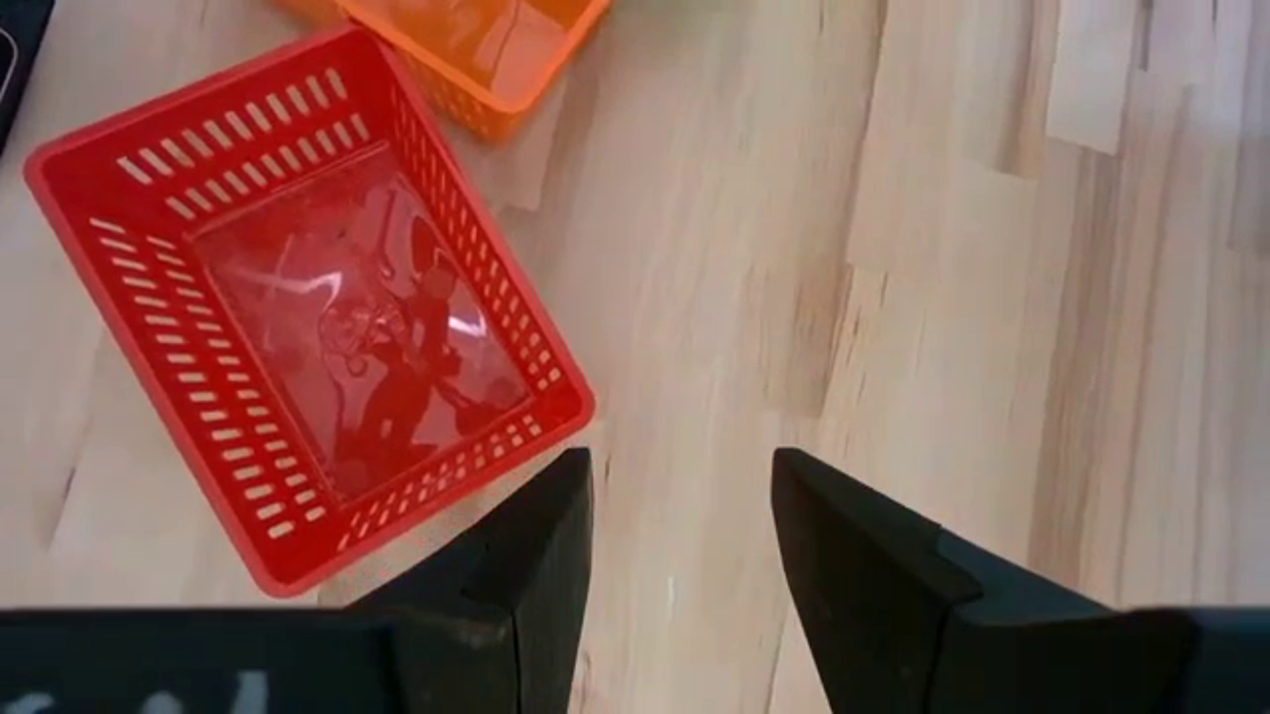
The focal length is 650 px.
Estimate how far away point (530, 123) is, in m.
0.27
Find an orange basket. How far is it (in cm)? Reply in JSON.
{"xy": [487, 48], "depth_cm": 26.6}
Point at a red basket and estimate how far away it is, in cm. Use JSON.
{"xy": [324, 314], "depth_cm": 24.2}
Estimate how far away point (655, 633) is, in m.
0.25
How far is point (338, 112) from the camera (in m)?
0.23
